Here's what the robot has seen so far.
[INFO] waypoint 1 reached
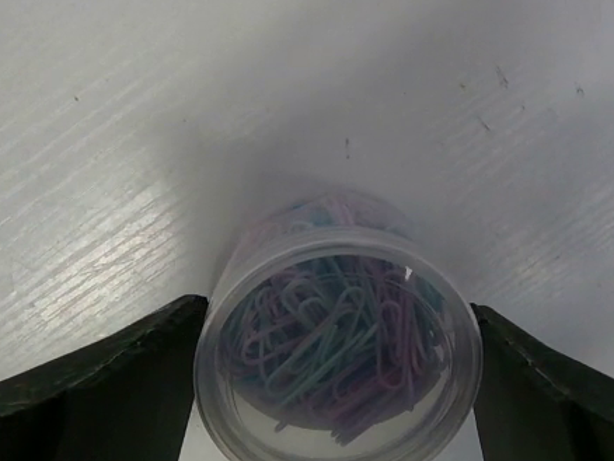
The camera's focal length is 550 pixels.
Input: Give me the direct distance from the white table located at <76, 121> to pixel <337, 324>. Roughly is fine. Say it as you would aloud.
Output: Nine centimetres.
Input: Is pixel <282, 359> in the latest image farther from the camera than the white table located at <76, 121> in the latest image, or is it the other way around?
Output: The white table located at <76, 121> in the latest image.
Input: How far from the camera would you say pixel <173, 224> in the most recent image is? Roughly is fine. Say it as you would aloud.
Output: Sixteen centimetres.
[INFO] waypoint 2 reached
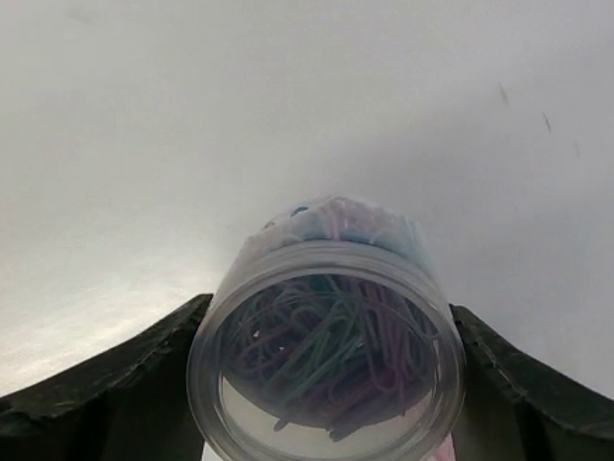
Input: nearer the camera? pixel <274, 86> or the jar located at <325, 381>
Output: The jar located at <325, 381>.
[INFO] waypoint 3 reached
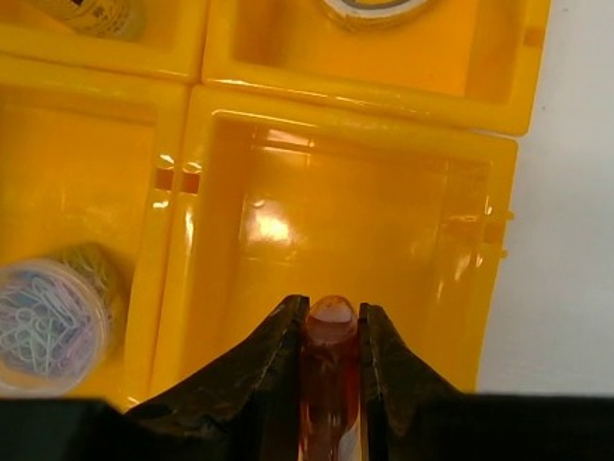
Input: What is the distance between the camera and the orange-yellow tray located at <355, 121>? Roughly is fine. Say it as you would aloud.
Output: Twenty centimetres.
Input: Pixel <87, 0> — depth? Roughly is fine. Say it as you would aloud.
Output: Twenty-two centimetres.
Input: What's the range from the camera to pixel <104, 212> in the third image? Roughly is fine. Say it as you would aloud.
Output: Twenty-eight centimetres.
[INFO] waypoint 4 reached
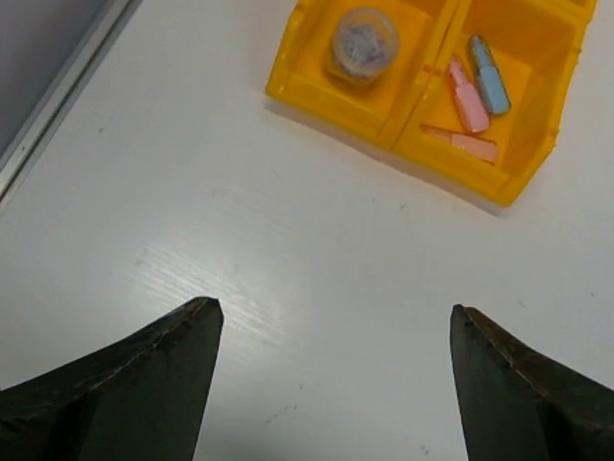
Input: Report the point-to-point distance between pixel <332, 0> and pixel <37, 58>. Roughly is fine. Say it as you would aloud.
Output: Twenty-six centimetres.
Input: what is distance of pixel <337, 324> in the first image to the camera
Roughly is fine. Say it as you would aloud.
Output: Twelve centimetres.
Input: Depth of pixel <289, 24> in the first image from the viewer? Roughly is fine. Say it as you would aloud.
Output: Fourteen centimetres.
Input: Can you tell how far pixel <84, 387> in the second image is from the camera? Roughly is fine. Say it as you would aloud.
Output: Nine centimetres.
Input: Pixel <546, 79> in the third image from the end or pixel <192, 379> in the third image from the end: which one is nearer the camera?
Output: Pixel <192, 379> in the third image from the end.
